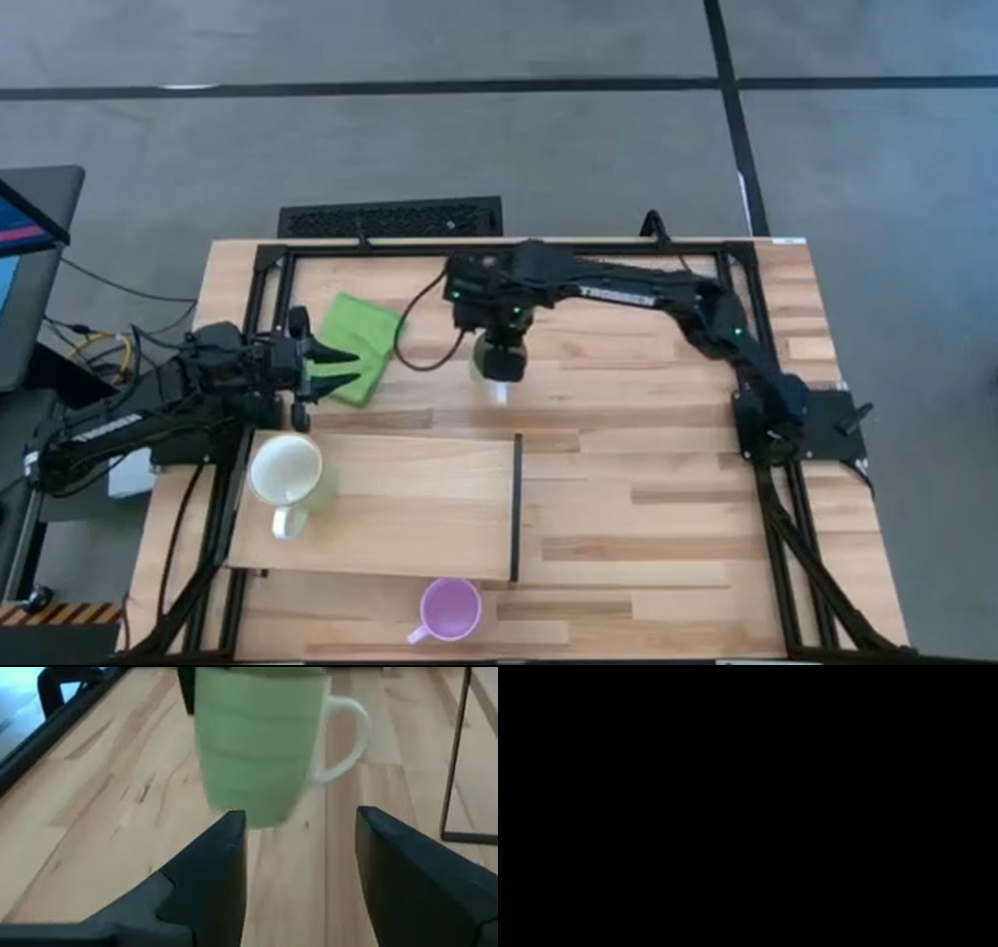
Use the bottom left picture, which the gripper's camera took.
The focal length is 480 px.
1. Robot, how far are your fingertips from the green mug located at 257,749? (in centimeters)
Looks like 18.0 centimeters.
